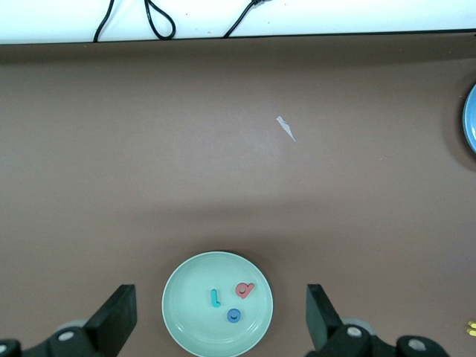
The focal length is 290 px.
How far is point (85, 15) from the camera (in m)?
0.52
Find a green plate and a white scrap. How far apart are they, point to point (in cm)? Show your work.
Green plate: pixel (216, 284), depth ≈ 52.8 cm
White scrap: pixel (280, 119), depth ≈ 52.7 cm
Offset in the image plane ≈ 32.4 cm
Depth offset = 52.8 − 52.7 = 0.1 cm
Total distance = √(offset in the image plane² + depth offset²) = √(32.4² + 0.1²) = 32.4 cm
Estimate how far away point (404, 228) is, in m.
0.54
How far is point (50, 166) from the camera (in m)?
0.53
